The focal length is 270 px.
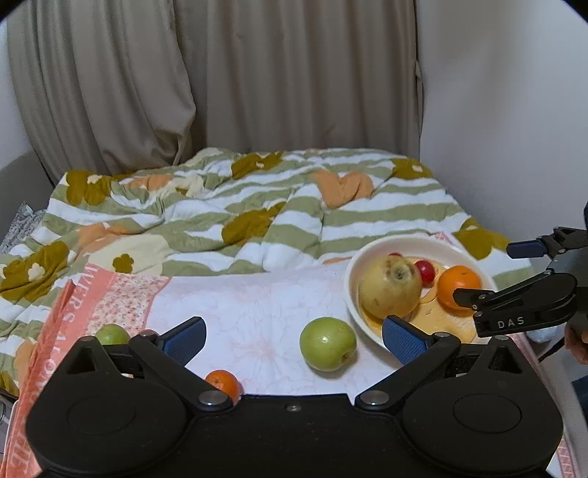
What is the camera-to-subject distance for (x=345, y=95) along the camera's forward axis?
117.6cm

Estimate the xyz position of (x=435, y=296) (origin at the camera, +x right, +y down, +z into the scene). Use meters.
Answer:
(0.180, 0.050, 0.314)

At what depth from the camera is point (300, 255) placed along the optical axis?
647 millimetres

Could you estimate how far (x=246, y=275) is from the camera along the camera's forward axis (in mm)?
406

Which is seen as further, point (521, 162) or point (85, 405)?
point (521, 162)

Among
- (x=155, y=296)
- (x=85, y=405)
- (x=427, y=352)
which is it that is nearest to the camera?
(x=85, y=405)

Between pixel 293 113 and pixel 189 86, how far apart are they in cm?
52.4

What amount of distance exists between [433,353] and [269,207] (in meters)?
0.789

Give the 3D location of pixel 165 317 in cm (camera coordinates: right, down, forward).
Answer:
(-16.8, 7.9, 32.4)

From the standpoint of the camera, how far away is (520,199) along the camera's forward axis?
64.2cm

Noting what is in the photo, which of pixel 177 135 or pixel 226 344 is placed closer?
pixel 226 344

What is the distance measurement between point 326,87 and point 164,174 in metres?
0.858

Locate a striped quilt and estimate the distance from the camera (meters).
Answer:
(257, 217), 0.770 meters

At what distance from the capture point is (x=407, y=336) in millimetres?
111

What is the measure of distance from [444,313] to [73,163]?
1736 mm

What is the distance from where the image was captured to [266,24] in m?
0.910

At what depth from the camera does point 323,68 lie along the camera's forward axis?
1.074 meters

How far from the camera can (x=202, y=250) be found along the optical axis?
718 mm
